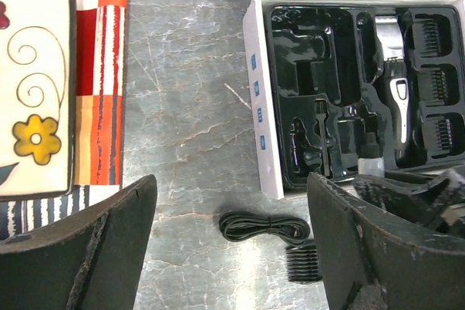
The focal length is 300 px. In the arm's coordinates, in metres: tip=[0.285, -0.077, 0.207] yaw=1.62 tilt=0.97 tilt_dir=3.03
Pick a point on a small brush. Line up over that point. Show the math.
Small brush: at (320, 104)
Spot straight below the gripper: (192, 174)
Error right in the picture ≈ 0.130 m
Error up in the picture ≈ 0.074 m
Picture right, in the arm's axes = (cos(yaw), sin(yaw)) = (cos(1.62), sin(1.62)) = (-0.049, 0.999)
Picture up, in the arm's axes = (-sin(yaw), cos(yaw)) = (-0.999, -0.049)
Move = error right · picture right + error up · picture up = 0.130 · (-0.049, 0.999) + 0.074 · (-0.999, -0.049) = (-0.080, 0.126) m
Target = tip + move = (0.285, -0.077) + (-0.080, 0.126) = (0.205, 0.049) m
Distance to move = √((-0.080)² + 0.126²) = 0.149 m
Lined up before moving (within 0.02 m)? 0.149 ≥ 0.02, so no
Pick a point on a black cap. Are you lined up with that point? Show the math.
Black cap: at (370, 149)
Spot straight below the gripper: (192, 174)
Error right in the picture ≈ 0.144 m
Error up in the picture ≈ 0.022 m
Picture right, in the arm's axes = (cos(yaw), sin(yaw)) = (cos(1.62), sin(1.62)) = (-0.049, 0.999)
Picture up, in the arm's axes = (-sin(yaw), cos(yaw)) = (-0.999, -0.049)
Move = error right · picture right + error up · picture up = 0.144 · (-0.049, 0.999) + 0.022 · (-0.999, -0.049) = (-0.029, 0.143) m
Target = tip + move = (0.285, -0.077) + (-0.029, 0.143) = (0.256, 0.066) m
Distance to move = √((-0.029)² + 0.143²) = 0.146 m
Lined up (within 0.02 m)? 0.146 ≥ 0.02, so no
